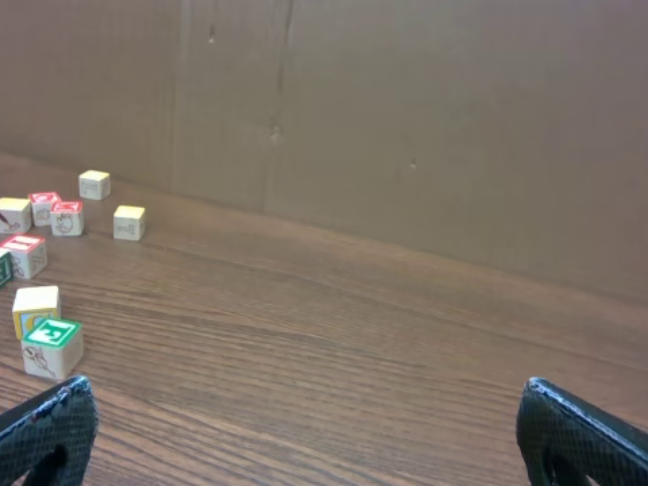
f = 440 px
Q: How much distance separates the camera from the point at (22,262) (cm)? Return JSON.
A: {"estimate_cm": 39.3}
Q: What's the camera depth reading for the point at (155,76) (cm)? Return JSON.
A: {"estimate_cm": 59.3}
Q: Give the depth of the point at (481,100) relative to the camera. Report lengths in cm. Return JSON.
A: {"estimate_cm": 54.1}
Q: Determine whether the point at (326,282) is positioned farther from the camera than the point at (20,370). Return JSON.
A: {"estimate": true}
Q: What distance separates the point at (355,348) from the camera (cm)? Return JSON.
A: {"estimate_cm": 40.6}
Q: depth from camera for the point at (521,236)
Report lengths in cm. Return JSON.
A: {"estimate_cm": 59.8}
